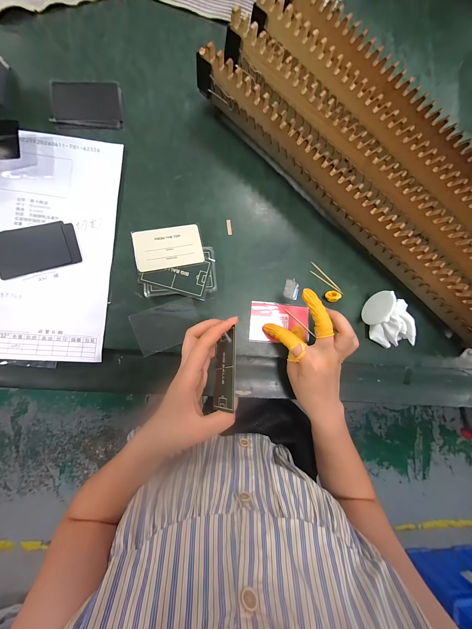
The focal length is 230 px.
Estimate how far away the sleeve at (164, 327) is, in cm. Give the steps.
Edge pixels: (135, 336), (199, 313)
Real size ≈ 9.2 cm
Apparent size = √((199 - 135)² + (336 - 313)²) = 68 px
Depth = focal length × real size / apparent size = 230 × 9.2 / 68 = 31.1 cm
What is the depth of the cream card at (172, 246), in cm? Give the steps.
Edge pixels: (134, 253), (201, 242)
Real size ≈ 8.9 cm
Apparent size = √((201 - 134)² + (253 - 242)²) = 68 px
Depth = focal length × real size / apparent size = 230 × 8.9 / 68 = 30.1 cm
